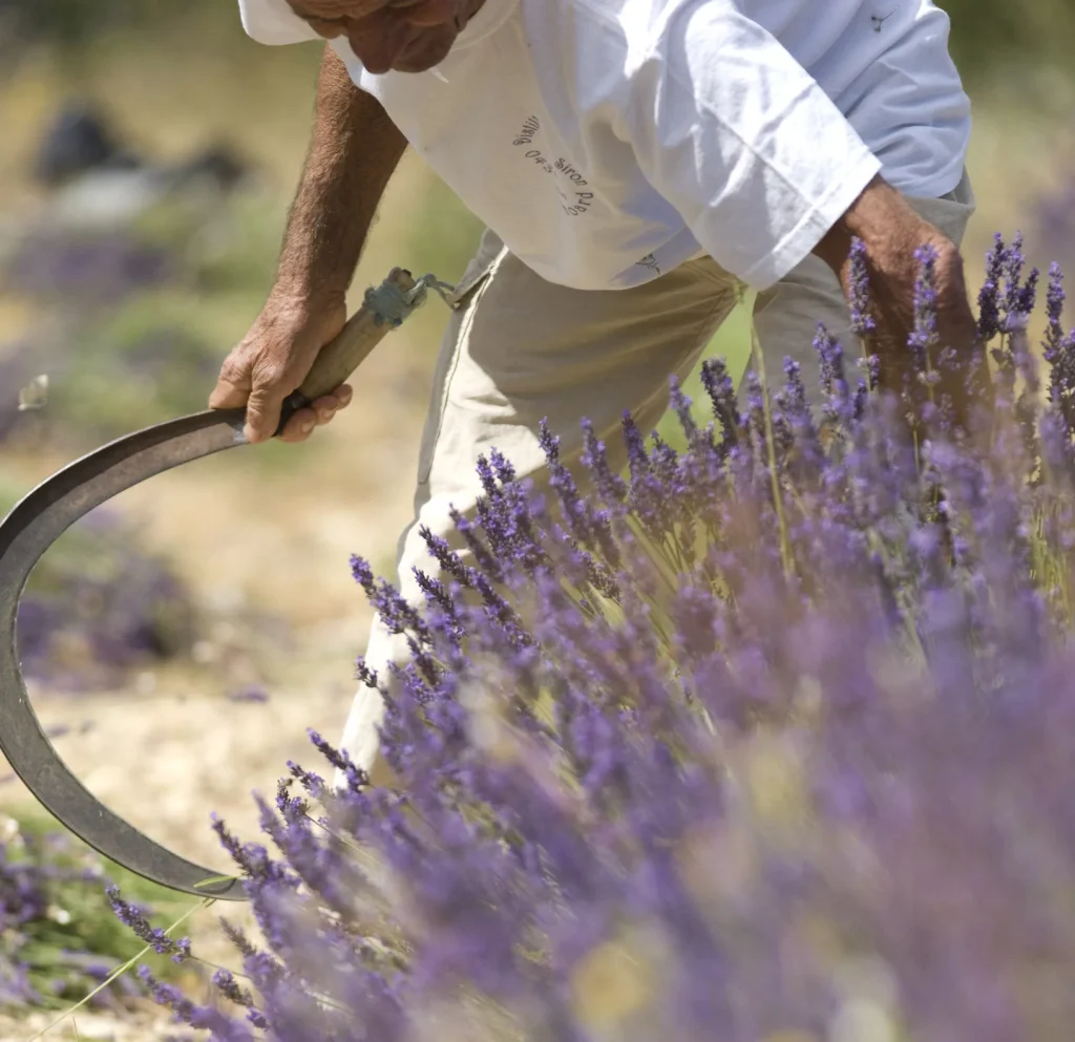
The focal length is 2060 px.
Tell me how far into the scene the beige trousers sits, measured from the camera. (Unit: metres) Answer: 1.63 m
